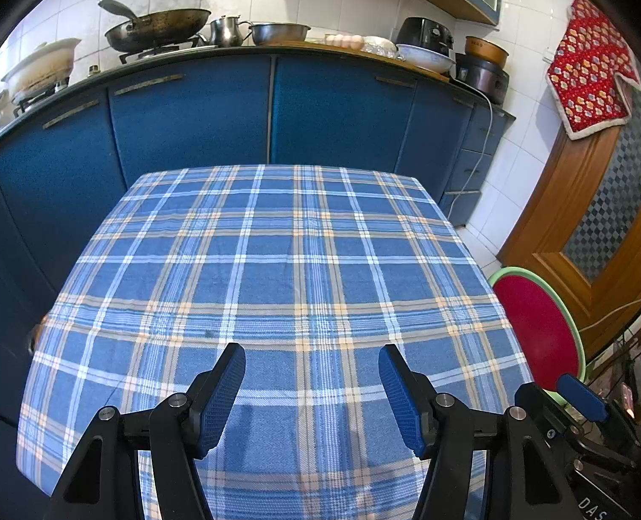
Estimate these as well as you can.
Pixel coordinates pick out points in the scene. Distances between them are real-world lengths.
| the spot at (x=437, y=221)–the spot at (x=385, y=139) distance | 51 centimetres |
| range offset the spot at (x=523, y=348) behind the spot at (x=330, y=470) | 26 centimetres |
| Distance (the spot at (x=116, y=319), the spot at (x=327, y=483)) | 24 centimetres |
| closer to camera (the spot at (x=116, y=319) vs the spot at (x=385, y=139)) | the spot at (x=116, y=319) |
